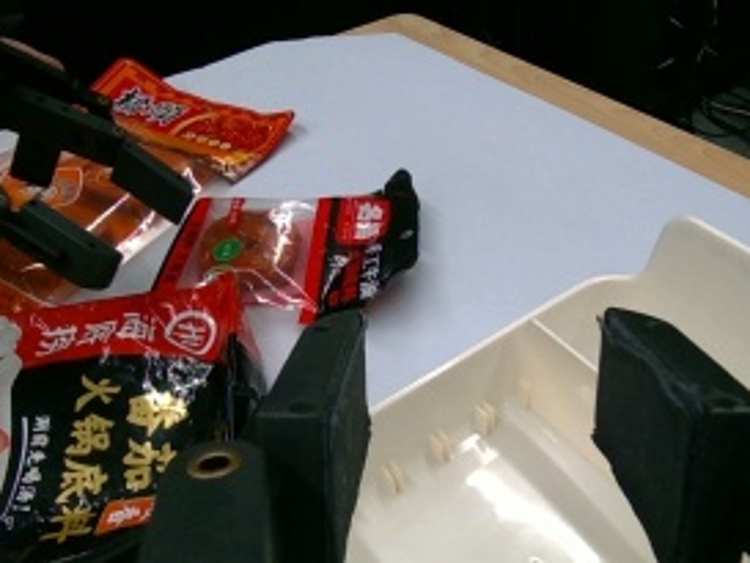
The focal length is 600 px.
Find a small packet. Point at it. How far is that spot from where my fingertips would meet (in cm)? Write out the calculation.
Where the fingertips would meet: at (480, 348), depth: about 11.2 cm
Small packet: at (314, 251), depth: about 35.4 cm
Ahead = object depth - fingertip depth = 35.4 - 11.2 = 24.2 cm
Right of the fingertips: about -7.9 cm
Down from the fingertips: about -4.3 cm
Distance = sqrt(ahead^2 + right^2 + down^2) = sqrt(24.2^2 + (-7.9)^2 + (-4.3)^2) = 25.8 cm
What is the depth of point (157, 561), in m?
0.053
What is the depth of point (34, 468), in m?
0.237
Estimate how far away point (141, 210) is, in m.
0.389
